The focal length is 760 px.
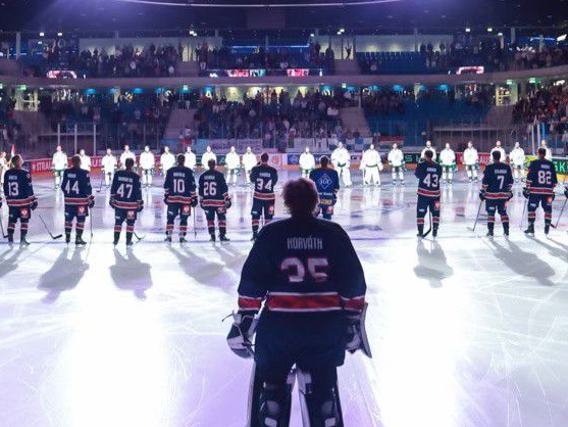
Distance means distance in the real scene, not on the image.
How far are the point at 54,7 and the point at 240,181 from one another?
670 inches

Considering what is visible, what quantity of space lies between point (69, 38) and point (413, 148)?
2559 centimetres

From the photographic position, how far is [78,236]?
1399 cm

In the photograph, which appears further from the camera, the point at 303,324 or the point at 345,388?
the point at 345,388

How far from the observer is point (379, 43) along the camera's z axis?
175 feet

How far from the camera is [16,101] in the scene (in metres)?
50.2

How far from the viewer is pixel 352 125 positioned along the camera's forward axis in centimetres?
4751

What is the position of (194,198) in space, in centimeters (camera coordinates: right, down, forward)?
(-171, -28, 1438)

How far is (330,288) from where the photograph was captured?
162 inches

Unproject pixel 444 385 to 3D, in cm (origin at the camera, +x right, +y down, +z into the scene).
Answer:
(126, 135, 604)

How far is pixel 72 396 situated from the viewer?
18.5 feet

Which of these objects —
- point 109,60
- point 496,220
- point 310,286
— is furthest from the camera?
point 109,60

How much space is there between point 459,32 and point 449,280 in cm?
4579

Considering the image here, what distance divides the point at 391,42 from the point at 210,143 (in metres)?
17.5

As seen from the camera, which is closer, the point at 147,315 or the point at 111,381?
the point at 111,381

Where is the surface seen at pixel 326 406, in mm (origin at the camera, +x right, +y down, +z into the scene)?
(237, 1073, 4240)

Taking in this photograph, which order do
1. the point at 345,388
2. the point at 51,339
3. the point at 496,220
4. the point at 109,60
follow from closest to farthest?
the point at 345,388 → the point at 51,339 → the point at 496,220 → the point at 109,60

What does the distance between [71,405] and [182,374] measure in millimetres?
1037

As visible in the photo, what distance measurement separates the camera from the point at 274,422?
4.23 meters

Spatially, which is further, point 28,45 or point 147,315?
point 28,45

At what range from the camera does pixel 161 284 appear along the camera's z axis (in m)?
10.2

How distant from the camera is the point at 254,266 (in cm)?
405

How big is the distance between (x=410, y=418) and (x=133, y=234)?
9.84 meters
